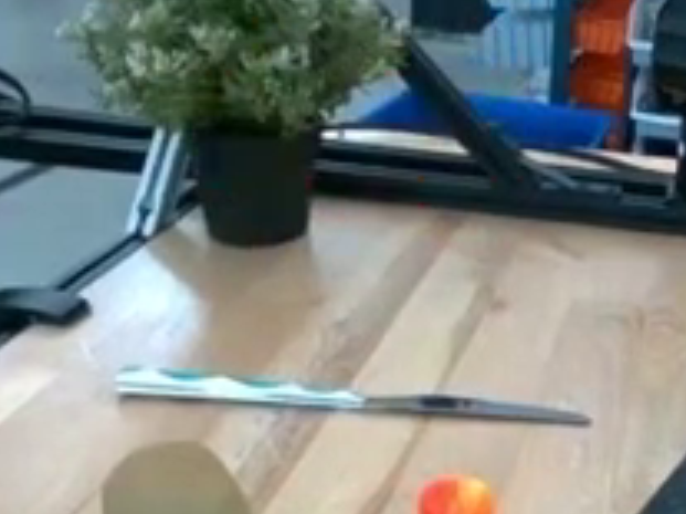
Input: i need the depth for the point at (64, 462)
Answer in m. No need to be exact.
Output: 0.50m
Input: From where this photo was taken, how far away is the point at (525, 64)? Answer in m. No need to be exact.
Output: 2.84m
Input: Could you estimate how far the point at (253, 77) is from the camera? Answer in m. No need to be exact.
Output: 0.63m
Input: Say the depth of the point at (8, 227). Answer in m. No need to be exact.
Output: 3.11m
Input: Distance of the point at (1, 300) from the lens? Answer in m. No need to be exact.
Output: 0.64m
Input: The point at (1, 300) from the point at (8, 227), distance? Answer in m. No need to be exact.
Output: 2.56m
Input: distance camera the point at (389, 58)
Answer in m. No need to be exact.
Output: 0.69m
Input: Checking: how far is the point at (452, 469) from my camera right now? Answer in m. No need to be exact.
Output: 0.48m
